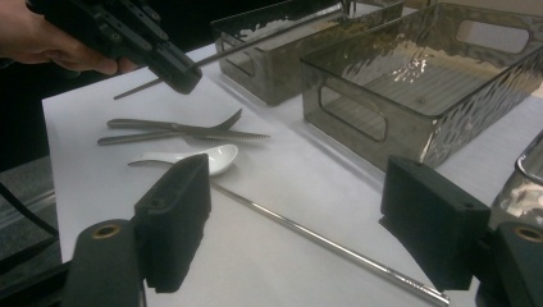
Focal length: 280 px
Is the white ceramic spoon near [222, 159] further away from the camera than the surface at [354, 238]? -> Yes.
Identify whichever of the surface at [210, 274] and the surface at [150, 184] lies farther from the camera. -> surface at [150, 184]
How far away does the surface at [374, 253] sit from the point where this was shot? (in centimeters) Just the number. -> 20.7
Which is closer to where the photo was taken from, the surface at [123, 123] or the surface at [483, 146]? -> surface at [483, 146]
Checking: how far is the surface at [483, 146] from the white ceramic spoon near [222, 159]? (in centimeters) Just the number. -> 26.2
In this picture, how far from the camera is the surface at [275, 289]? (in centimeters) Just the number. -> 19.5
